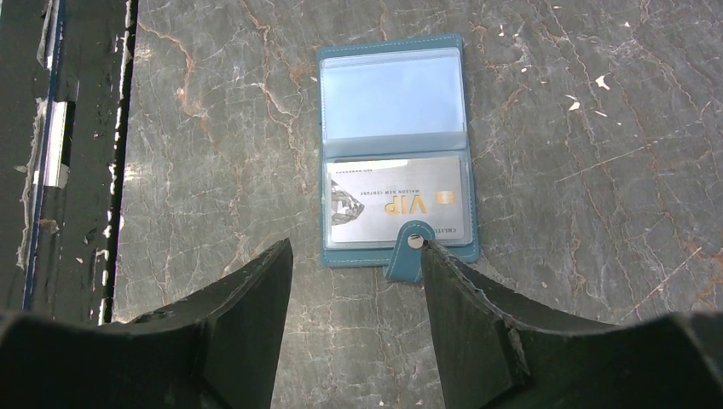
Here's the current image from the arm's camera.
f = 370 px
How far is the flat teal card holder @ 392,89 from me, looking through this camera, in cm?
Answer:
24.9 cm
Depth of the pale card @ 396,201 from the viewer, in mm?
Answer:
241 mm
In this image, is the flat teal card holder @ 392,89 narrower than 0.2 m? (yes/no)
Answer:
yes
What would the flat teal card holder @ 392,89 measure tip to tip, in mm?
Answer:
167 mm
